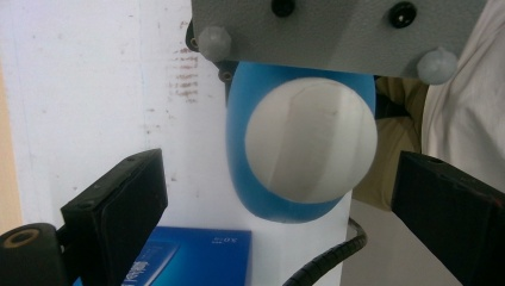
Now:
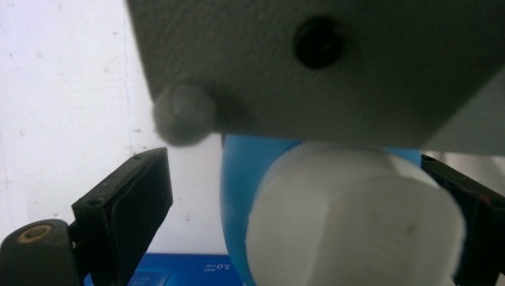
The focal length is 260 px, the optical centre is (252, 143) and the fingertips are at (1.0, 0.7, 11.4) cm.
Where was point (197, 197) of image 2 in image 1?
[206, 175]
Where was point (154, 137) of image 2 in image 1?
[166, 116]
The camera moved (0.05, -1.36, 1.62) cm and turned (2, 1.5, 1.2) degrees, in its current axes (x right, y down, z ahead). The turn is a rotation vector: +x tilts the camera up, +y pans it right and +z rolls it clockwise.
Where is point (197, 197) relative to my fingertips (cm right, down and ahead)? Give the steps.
Same point in image 1: (206, 175)
Lens distortion: small, but the shift is too small to rely on once the turn is undone
Depth ≈ 35.2 cm
Right of the camera ≈ -7.6 cm
Down from the camera ≈ 7.3 cm
From the fingertips = (right, down, depth) - fingertips = (-7.6, 7.3, 35.2) - (1.0, 0.7, 11.4) = (-8.6, 6.6, 23.8) cm
Between the fingers? no
